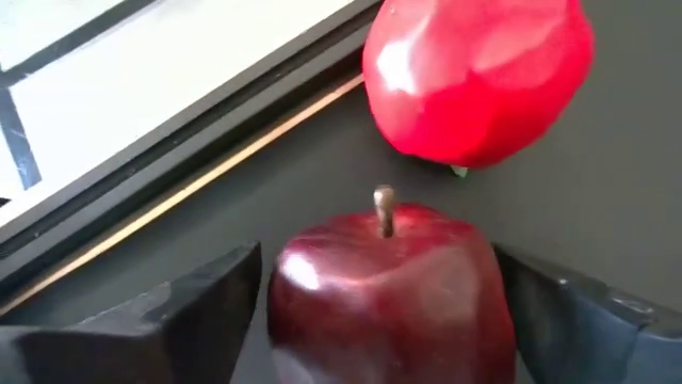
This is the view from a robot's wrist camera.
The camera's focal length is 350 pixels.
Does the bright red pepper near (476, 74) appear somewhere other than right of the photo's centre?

No

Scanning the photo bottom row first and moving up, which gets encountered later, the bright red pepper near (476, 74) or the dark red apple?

The bright red pepper

